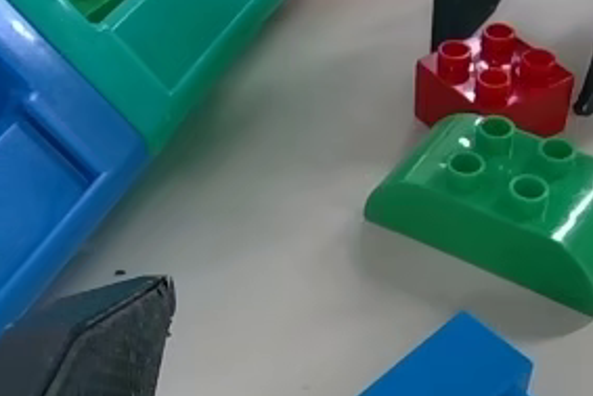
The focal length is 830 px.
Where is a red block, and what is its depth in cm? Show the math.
Pixel: (491, 76)
Opposite edges: (417, 69), (573, 84)
Apparent size = √((573 − 417)² + (84 − 69)²) = 157 px
Physical size ≈ 4.4 cm
Depth = focal length × physical size ÷ apparent size = 830 × 4.4 ÷ 157 = 23.3 cm
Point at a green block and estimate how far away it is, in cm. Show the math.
Pixel: (510, 202)
Opposite edges: (483, 267), (537, 140)
Apparent size = √((537 − 483)² + (267 − 140)²) = 138 px
Physical size ≈ 3.4 cm
Depth = focal length × physical size ÷ apparent size = 830 × 3.4 ÷ 138 = 20.4 cm
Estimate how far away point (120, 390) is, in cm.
8.3
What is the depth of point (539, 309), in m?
0.19
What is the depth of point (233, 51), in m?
0.23
